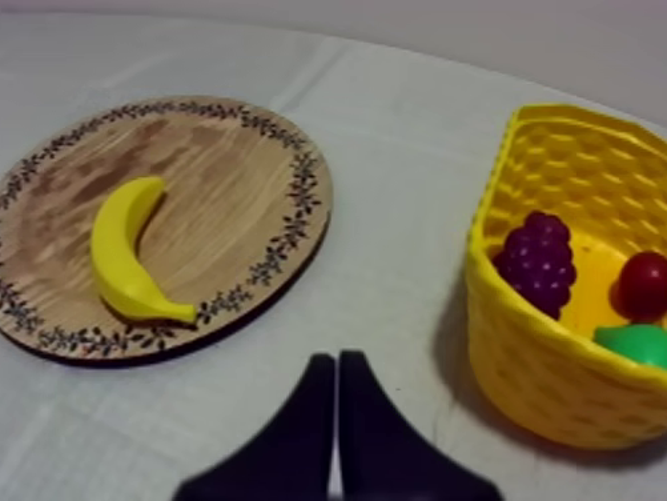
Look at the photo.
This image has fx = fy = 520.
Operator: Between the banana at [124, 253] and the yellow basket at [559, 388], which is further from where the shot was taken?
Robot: That would be the banana.
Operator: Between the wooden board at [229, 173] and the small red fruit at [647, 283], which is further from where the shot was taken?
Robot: That would be the wooden board.
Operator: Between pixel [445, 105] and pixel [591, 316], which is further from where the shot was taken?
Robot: That would be pixel [445, 105].
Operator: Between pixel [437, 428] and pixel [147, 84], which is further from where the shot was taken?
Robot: That would be pixel [147, 84].
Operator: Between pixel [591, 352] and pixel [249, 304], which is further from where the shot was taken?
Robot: That would be pixel [249, 304].
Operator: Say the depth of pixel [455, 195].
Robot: Depth: 41.3 centimeters.
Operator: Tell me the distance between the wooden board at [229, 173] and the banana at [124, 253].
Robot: I get 13.7 centimeters.
